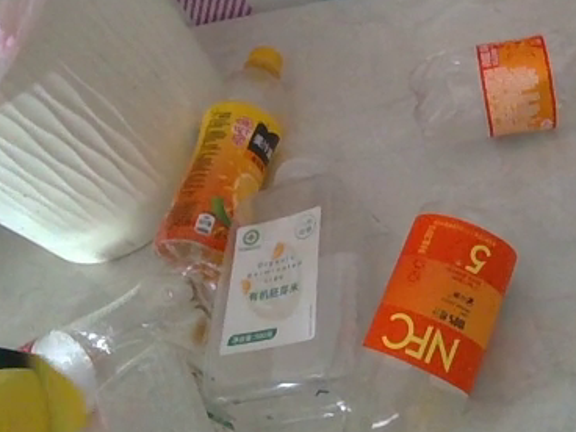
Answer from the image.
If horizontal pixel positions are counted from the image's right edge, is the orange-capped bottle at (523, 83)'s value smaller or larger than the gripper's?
Smaller
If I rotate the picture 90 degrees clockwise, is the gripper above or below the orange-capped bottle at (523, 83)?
Above
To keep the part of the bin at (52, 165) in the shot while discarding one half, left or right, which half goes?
Right
